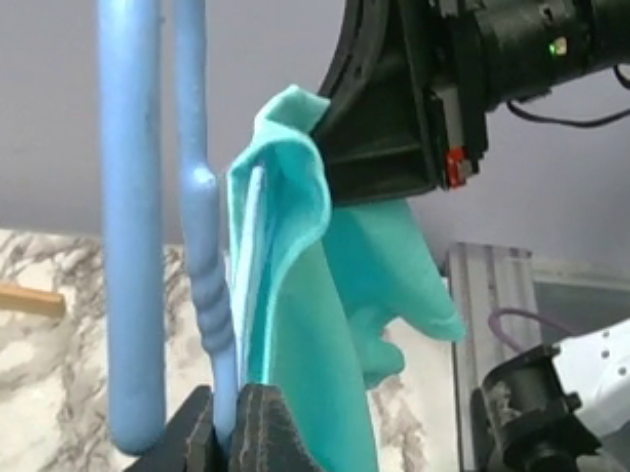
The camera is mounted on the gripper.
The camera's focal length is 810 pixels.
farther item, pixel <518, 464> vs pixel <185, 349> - Pixel <185, 349>
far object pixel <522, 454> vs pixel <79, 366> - Pixel <79, 366>
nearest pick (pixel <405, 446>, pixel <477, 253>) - Pixel <405, 446>
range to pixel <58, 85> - 81.1 cm
